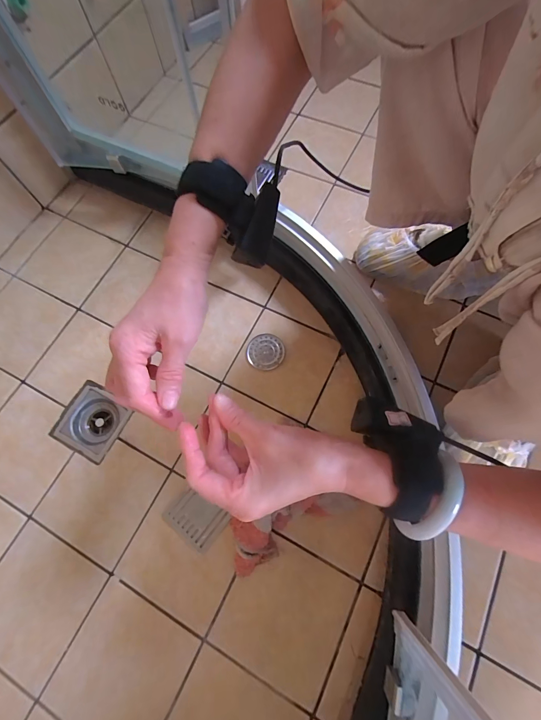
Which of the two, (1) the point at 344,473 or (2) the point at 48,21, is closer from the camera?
(1) the point at 344,473

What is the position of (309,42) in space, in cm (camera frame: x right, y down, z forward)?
(2.9, -23.4, 23.4)

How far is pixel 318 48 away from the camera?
0.775 feet

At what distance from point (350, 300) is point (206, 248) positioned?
27.4 cm

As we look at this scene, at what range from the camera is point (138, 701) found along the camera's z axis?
399 mm

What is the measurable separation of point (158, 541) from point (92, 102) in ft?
2.472

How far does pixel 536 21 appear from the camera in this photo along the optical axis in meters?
0.163

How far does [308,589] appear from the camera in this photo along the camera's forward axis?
0.430 m

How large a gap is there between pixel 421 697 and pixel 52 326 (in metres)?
0.687

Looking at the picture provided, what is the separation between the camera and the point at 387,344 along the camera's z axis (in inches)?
17.35

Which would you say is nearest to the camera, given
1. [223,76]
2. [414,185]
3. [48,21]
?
[223,76]

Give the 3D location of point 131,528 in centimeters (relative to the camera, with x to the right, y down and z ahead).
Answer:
(-19.6, 23.7, 46.4)

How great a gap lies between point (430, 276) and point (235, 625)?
0.562 m

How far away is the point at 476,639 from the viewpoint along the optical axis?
41.3cm

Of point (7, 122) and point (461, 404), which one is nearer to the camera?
point (461, 404)

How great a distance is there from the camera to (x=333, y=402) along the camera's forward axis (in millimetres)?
507

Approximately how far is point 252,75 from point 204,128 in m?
0.049

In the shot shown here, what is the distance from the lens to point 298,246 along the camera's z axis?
502 millimetres

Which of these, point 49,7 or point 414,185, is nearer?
point 414,185

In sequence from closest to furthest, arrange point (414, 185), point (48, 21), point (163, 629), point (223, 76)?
point (223, 76) < point (414, 185) < point (163, 629) < point (48, 21)

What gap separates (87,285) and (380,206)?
19.79 inches

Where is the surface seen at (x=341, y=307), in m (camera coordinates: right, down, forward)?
(0.109, -0.082, 0.498)

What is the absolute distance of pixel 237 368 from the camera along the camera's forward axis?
53.2 centimetres
